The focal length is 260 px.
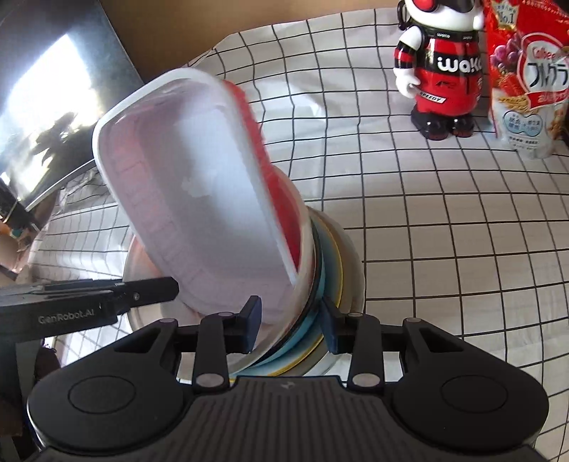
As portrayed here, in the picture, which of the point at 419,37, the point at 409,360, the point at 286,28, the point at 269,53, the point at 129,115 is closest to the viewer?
the point at 409,360

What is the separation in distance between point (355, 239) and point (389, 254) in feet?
0.132

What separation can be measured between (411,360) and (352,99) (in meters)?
0.357

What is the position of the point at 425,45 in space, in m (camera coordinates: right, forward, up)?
(0.147, 0.199, 0.211)

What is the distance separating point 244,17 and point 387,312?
42.3 centimetres

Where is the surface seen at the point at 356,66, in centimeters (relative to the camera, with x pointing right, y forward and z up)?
(9.9, 31.9, 25.6)

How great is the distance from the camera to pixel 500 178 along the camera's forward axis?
9.72 inches

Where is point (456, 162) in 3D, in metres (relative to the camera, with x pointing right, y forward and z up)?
(0.213, 0.279, 0.100)

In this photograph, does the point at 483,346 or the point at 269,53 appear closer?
the point at 483,346

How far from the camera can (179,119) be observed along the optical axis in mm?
140

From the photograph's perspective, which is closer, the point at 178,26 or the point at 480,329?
the point at 480,329

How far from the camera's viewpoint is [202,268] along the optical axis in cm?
18.1

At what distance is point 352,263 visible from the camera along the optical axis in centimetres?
20.0

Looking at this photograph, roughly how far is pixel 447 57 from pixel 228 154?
10.01 inches

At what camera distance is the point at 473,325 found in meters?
0.192

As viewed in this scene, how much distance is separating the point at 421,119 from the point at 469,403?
1.185ft

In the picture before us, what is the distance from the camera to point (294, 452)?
0.120ft

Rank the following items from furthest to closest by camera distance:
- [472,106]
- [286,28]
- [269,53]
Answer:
[269,53] > [286,28] > [472,106]

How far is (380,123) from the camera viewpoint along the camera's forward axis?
1.131 ft

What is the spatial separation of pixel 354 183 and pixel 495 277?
196 mm

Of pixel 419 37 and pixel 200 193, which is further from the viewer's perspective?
pixel 419 37

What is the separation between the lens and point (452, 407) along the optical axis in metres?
0.042

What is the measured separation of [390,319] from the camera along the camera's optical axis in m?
0.222
